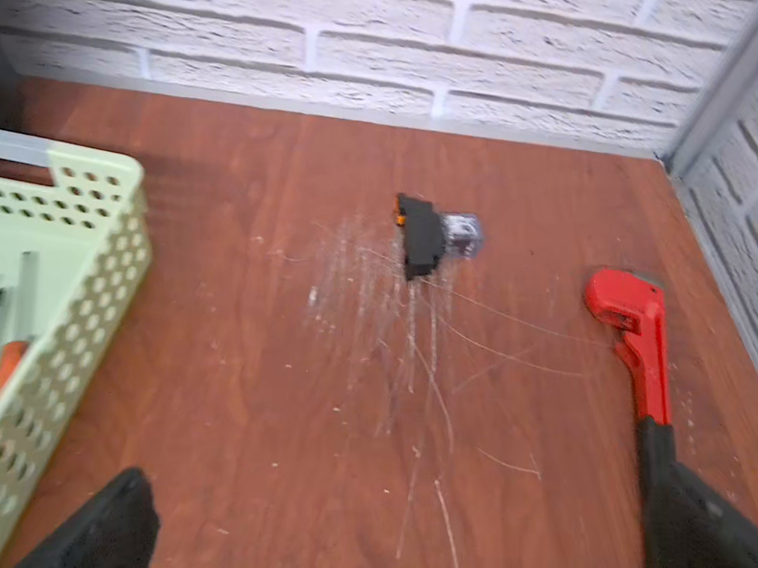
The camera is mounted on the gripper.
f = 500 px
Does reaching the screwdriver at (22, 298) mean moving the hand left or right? left
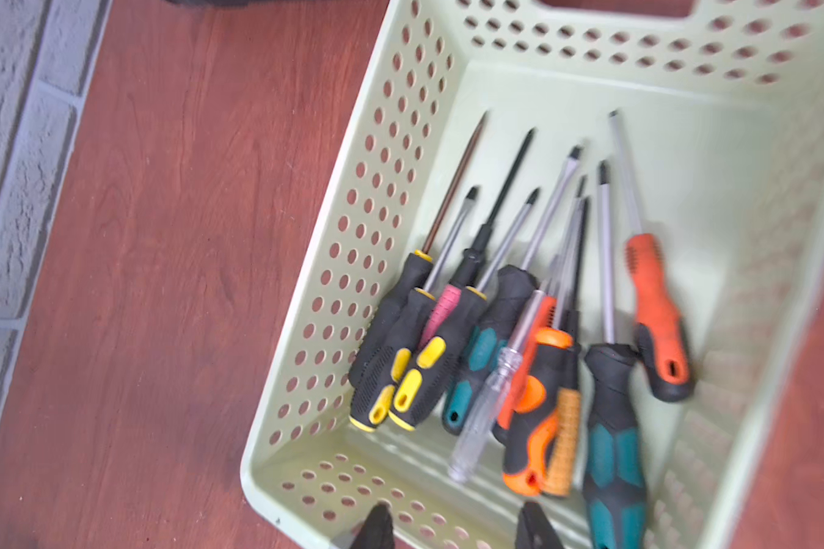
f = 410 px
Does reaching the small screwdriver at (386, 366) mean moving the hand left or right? left
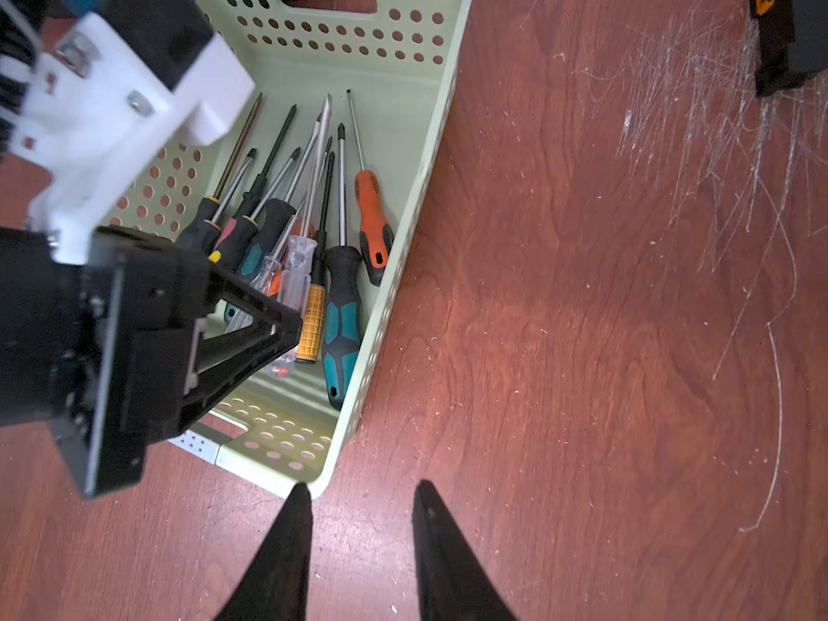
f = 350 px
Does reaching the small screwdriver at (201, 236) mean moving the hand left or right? left
